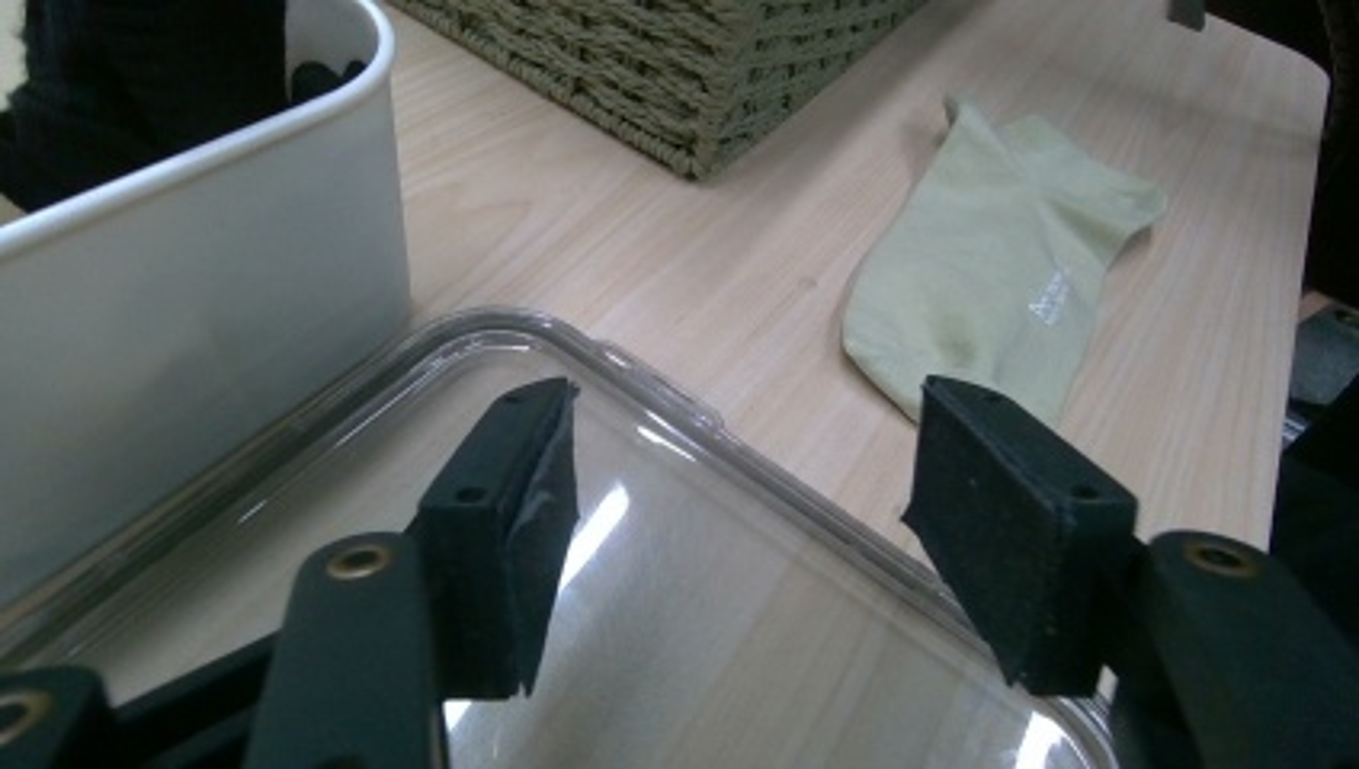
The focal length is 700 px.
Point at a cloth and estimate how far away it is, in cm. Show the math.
Position in the image: (975, 299)
Edges: (892, 226), (1092, 328)
Apparent span = √((1092 − 892)² + (328 − 226)²) = 225 px
Real span ≈ 7.6 cm
Depth = focal length × real span / apparent span = 700 × 7.6 / 225 = 23.6 cm
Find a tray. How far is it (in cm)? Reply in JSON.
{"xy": [761, 645], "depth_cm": 15.3}
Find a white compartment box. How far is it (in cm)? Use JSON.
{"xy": [206, 283], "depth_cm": 12.0}
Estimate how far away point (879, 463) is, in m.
0.189
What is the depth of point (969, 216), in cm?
25.6
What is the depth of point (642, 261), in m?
0.217
